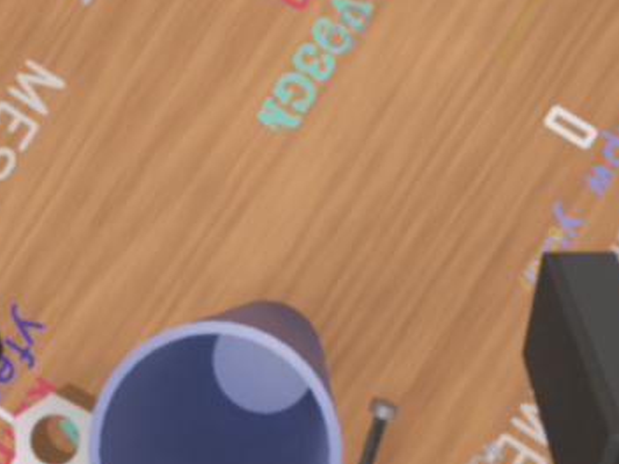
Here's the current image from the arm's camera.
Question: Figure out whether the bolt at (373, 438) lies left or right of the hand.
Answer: Right

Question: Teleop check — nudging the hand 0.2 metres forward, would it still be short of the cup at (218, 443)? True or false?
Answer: False

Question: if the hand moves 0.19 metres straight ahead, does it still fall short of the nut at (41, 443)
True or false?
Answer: False

